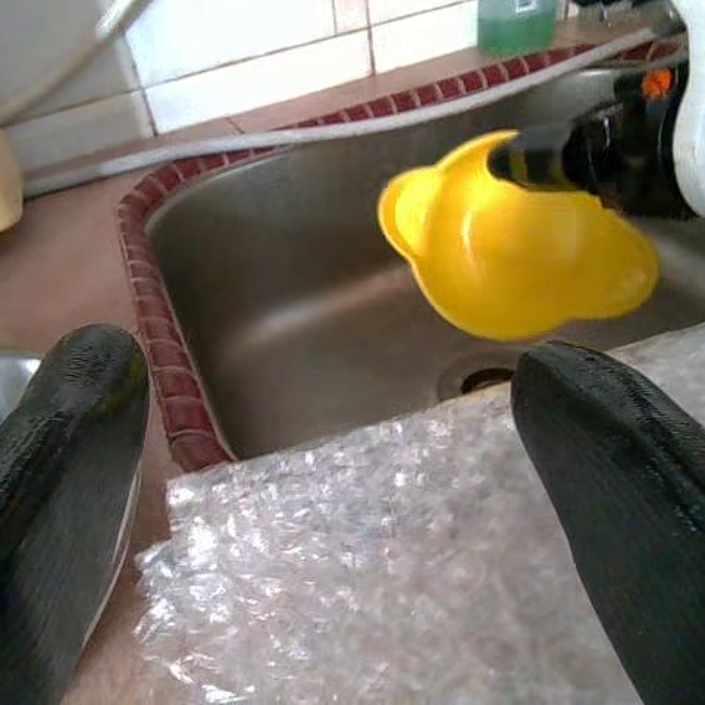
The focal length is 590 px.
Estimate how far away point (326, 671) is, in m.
0.108
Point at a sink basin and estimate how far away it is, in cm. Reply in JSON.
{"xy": [315, 337], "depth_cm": 47.5}
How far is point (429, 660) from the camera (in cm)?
10.9
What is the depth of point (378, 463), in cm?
14.2
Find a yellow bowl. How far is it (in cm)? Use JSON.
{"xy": [510, 260], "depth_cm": 29.7}
